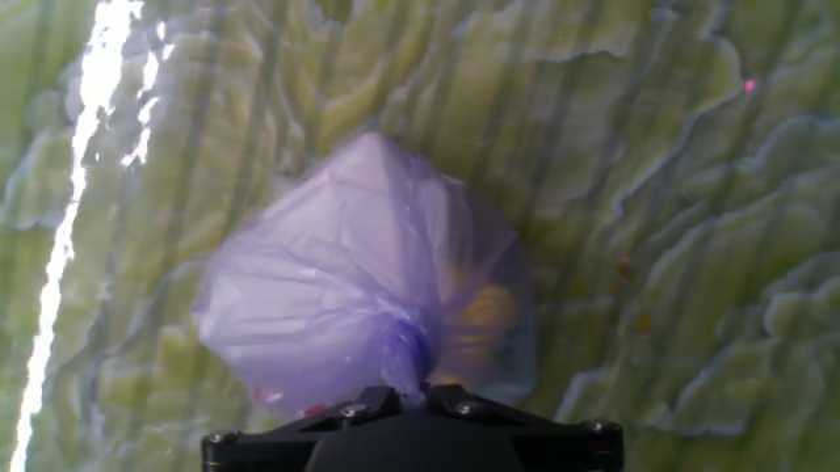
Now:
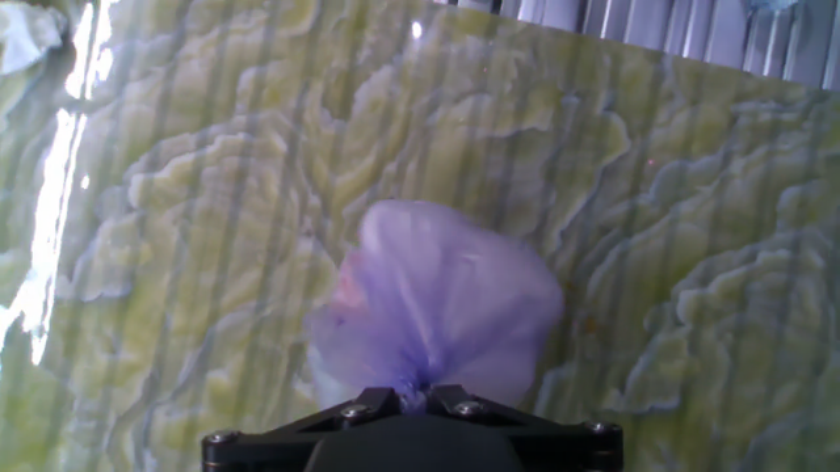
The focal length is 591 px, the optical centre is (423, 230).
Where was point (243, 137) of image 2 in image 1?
[207, 36]
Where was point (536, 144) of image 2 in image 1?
[605, 76]
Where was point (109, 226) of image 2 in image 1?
[44, 140]
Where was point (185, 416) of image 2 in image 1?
[136, 373]
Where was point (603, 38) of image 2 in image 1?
out of view
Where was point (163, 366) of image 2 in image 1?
[111, 315]
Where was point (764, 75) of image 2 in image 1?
out of view
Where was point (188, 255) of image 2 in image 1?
[138, 185]
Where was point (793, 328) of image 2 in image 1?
out of view
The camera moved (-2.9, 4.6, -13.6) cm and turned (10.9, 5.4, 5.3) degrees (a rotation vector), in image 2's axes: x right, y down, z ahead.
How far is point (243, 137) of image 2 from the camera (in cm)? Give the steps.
Match in image 1: (207, 36)
Lens distortion: small
With the camera's turn undone = (207, 36) rotated by (-10.9, -5.4, -5.3) degrees = (140, 172)
Disparity in x = 140 - 243 = -103 px
Pixels from centre = 140 - 423 = -283 px
Depth = (focal length · move right - pixels from centre · move ahead) / disparity = (591 · (-2.9) - (-283) · (-13.6)) / (-103) = (-1713.9 - 3848.8) / (-103) = -5562.7 / (-103) = 54.0 cm
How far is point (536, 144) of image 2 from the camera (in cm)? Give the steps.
Match in image 1: (605, 76)
Lens distortion: small
With the camera's turn undone = (605, 76) rotated by (-10.9, -5.4, -5.3) degrees = (532, 181)
Disparity in y = 181 - 144 = 37 px
Pixels from centre = 181 - 230 = -49 px
Depth = (focal length · move down - pixels from centre · move ahead) / disparity = (591 · 4.6 - (-49) · (-13.6)) / 37 = (2718.6 - 666.4) / 37 = 2052.2 / 37 = 55.5 cm
